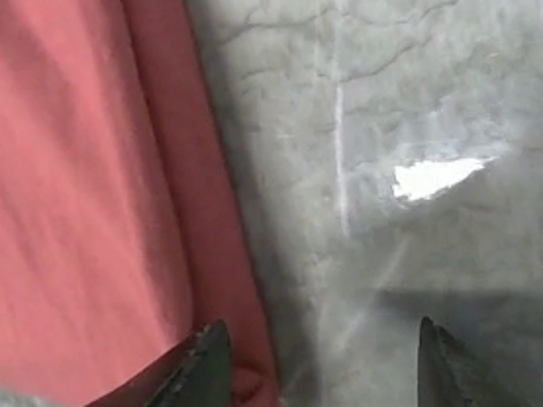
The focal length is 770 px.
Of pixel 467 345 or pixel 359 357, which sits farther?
pixel 359 357

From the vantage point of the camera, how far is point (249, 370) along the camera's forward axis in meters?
0.18

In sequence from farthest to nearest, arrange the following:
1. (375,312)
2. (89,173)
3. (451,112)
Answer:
(89,173) > (375,312) > (451,112)

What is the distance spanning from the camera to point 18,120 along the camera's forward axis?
0.20 metres

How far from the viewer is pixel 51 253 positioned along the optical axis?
0.691 ft

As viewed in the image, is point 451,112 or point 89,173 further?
point 89,173

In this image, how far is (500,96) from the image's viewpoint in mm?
120

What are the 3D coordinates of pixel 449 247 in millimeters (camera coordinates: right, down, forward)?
(32, 8, 137)

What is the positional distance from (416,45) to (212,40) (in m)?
0.05

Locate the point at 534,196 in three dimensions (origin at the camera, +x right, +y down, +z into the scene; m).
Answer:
(0.043, -0.001, 0.122)

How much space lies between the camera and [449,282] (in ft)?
0.46

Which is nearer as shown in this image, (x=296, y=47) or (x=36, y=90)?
(x=296, y=47)

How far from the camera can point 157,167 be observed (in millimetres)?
166

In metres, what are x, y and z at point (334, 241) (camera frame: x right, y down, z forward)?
(0.013, 0.008, 0.157)

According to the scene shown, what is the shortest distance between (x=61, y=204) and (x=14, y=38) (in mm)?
41

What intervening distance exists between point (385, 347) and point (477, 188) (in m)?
0.04

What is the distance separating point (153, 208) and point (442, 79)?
0.07 metres

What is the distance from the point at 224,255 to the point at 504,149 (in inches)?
2.79

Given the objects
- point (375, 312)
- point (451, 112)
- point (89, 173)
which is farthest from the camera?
point (89, 173)

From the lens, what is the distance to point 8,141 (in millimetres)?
206

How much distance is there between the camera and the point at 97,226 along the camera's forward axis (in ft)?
0.61

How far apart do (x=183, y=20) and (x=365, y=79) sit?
0.04 m

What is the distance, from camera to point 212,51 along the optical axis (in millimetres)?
163
